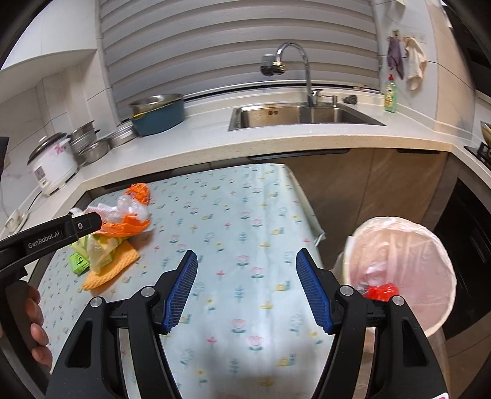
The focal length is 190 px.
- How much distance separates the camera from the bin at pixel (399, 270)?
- 12.7 inches
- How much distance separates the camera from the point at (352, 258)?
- 11.0 inches
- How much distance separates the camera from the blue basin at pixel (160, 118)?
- 27.2 inches
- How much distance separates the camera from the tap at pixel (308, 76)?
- 27.6 inches
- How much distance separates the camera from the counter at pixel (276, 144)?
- 18.3 inches
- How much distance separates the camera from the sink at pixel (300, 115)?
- 33.5 inches
